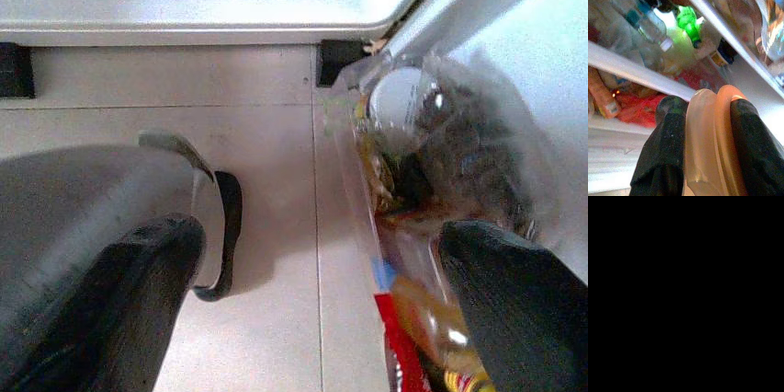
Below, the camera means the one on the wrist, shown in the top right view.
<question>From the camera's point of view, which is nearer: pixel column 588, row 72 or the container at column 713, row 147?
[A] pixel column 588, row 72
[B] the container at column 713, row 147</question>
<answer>[B]</answer>
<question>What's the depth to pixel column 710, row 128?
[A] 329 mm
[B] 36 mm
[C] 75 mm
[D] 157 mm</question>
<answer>[C]</answer>
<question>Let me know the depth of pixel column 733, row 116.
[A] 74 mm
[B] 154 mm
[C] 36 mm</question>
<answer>[A]</answer>
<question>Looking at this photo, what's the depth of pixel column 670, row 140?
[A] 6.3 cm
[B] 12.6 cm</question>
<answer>[A]</answer>
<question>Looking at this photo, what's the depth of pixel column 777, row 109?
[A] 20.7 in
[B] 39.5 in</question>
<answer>[A]</answer>
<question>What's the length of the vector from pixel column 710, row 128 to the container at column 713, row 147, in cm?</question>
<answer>0.9 cm</answer>
